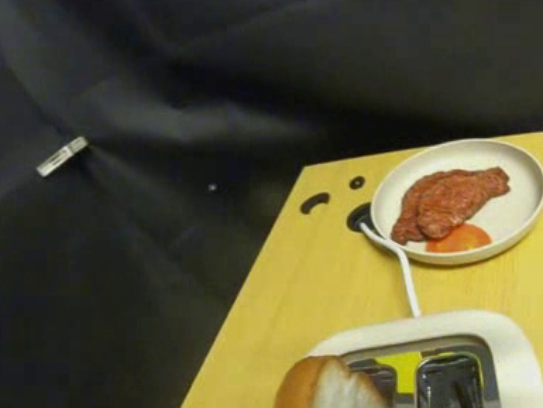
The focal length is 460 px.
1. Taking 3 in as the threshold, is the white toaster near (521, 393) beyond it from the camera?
yes
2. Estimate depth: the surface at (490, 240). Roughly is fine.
18 in
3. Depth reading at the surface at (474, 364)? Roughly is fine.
7 in
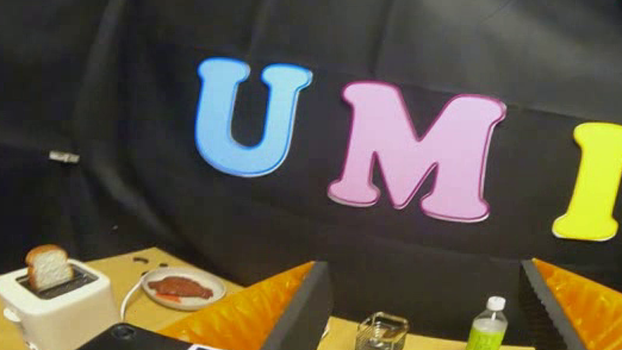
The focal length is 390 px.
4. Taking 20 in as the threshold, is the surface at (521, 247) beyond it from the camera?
yes
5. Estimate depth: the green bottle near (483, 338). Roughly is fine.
22 in
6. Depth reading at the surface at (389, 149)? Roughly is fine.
31 in
